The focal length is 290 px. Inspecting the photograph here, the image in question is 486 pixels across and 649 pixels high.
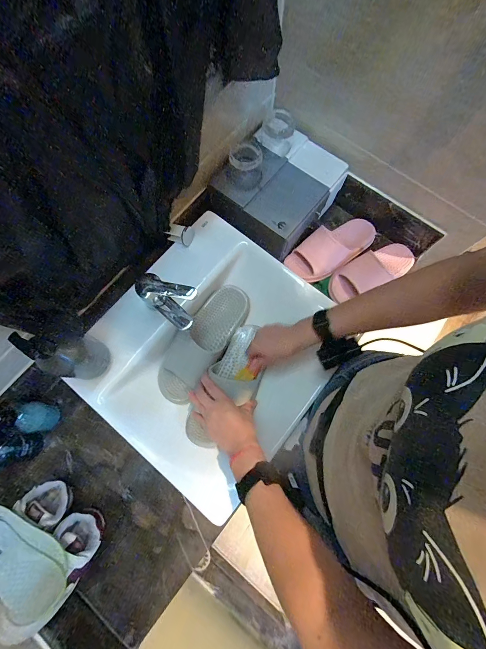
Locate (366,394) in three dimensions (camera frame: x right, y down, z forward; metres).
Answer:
(0.146, 0.083, 0.343)

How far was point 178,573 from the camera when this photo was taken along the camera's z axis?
568 millimetres

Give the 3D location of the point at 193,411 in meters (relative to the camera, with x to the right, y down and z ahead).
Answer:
(-0.094, 0.165, 0.550)

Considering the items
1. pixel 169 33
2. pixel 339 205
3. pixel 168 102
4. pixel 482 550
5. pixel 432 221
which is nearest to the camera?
pixel 482 550

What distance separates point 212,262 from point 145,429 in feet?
1.179

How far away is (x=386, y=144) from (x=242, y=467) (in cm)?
67.4

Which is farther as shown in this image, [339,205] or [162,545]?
[339,205]

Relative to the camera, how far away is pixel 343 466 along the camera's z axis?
0.322m

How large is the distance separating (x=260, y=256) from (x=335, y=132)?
33.5 centimetres

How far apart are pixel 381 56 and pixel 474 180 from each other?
276mm

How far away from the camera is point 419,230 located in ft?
2.217

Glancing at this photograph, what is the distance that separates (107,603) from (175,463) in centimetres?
31.2

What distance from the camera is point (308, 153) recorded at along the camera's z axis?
26.63 inches

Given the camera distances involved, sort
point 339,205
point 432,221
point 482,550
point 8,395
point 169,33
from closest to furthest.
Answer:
1. point 482,550
2. point 169,33
3. point 8,395
4. point 432,221
5. point 339,205

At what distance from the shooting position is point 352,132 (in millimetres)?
627

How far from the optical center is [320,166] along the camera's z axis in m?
0.676

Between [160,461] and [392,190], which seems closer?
[160,461]

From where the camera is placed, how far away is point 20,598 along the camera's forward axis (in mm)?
451

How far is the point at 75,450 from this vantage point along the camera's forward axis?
63.0cm

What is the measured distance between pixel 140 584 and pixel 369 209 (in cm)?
94.5

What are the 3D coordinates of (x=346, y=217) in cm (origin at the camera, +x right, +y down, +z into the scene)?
(27.2, -28.0, 76.1)

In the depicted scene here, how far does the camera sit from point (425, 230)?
669mm

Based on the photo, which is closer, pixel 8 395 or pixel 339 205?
pixel 8 395
